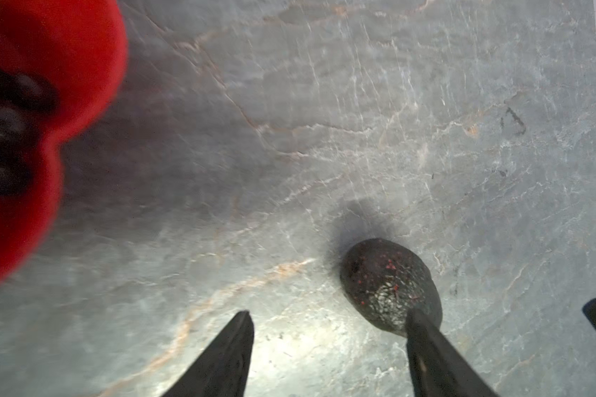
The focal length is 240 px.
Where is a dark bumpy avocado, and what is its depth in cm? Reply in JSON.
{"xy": [385, 276], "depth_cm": 15.4}
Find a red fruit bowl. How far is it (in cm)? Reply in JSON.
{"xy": [55, 30], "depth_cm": 12.2}
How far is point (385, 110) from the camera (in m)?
0.222
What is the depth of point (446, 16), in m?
0.256
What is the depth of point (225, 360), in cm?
7.1
